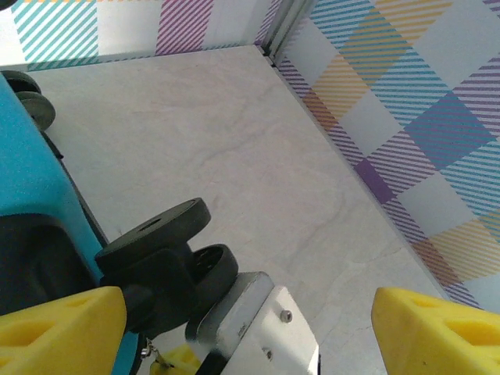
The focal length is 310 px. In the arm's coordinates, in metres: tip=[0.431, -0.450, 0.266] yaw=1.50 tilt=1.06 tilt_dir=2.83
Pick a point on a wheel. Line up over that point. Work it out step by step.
Wheel: at (37, 105)
Where the gripper would land: (213, 321)
Error right in the image: about -0.150 m
Error up in the image: about 0.221 m
Image right, in the arm's axes = (cos(yaw), sin(yaw)) = (cos(1.50), sin(1.50)) = (0.071, 0.997)
Image up, in the arm's axes = (-sin(yaw), cos(yaw)) = (-0.997, 0.071)
Move = error right * image right + error up * image up = -0.150 * (0.071, 0.997) + 0.221 * (-0.997, 0.071) = (-0.231, -0.134) m
New position = tip + move = (0.431, -0.450) + (-0.231, -0.134) = (0.200, -0.584) m
Length of the move = sqrt((-0.231)^2 + (-0.134)^2) = 0.267 m
Lined up before the move (within 0.02 m)? 0.267 >= 0.02, so no
